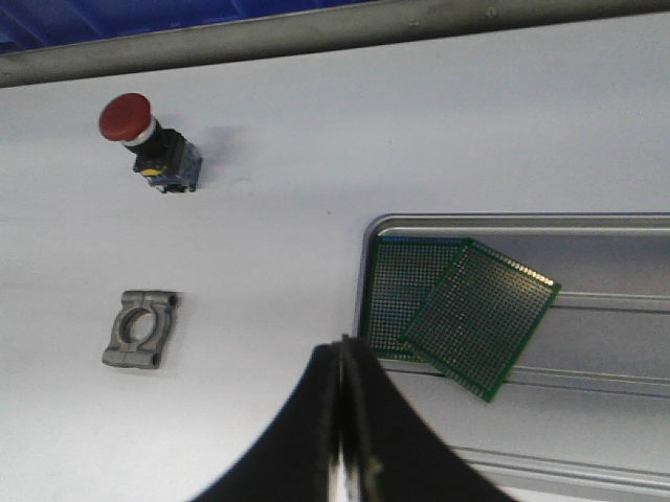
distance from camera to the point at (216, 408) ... 31.9 centimeters
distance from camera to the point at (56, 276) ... 40.1 centimeters
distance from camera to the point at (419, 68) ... 39.6 centimeters
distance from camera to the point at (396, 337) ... 30.6 centimeters
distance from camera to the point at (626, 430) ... 25.5 centimeters
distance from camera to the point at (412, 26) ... 40.5 centimeters
